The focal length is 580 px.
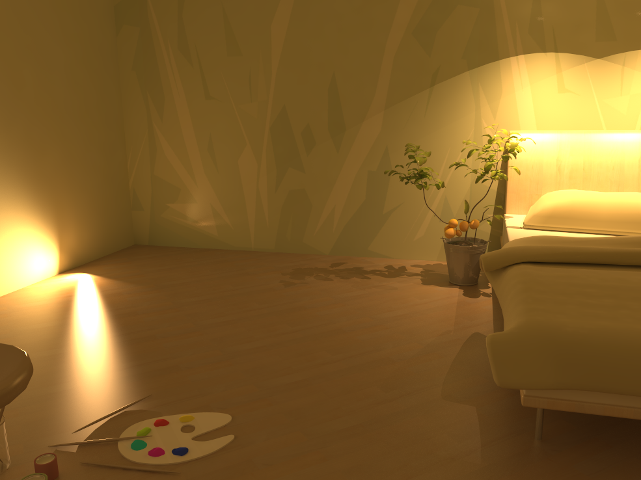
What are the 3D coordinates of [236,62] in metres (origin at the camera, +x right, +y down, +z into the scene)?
(-0.59, -1.26, 4.10)

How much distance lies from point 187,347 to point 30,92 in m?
2.03

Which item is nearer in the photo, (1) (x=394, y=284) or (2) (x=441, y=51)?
(1) (x=394, y=284)

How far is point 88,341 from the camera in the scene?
2.67 meters

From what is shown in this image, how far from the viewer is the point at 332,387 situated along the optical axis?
220 cm

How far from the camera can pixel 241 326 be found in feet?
9.31

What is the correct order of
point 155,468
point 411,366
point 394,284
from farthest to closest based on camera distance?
point 394,284 → point 411,366 → point 155,468

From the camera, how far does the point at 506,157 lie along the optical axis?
10.6 ft

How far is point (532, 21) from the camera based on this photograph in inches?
140

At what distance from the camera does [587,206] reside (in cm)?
308

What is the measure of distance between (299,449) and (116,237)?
3.09 meters

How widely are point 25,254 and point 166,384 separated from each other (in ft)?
5.97

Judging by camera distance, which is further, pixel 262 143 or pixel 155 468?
pixel 262 143

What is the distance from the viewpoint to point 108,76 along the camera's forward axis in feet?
13.9

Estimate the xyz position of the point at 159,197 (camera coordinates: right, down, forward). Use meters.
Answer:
(-1.26, -0.33, 4.50)

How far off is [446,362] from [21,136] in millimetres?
2783

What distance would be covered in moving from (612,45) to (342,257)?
2155mm

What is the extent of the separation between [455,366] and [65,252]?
276cm

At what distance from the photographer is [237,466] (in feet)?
5.64

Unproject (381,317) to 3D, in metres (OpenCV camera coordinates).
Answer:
(0.31, 0.39, 2.95)

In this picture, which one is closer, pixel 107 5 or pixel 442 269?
pixel 442 269

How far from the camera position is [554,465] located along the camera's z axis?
1702 mm

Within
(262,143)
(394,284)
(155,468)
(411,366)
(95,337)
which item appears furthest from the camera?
(262,143)
